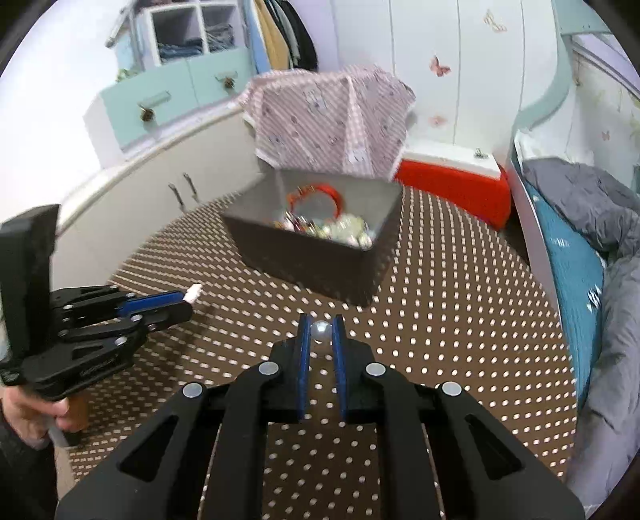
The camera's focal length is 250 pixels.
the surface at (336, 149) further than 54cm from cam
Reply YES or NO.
YES
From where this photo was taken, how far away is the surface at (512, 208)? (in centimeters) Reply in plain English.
The surface at (512, 208) appears at a camera distance of 110.7cm.
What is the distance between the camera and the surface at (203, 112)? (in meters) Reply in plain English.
The distance between the lens and the surface at (203, 112) is 0.801m.
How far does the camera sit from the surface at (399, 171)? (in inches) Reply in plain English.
The depth of the surface at (399, 171) is 48.1in.
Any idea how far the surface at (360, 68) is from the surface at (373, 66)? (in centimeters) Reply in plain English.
From the surface at (360, 68) to the surface at (373, 66) it is 10.8cm.
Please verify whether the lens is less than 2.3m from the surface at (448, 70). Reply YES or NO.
YES
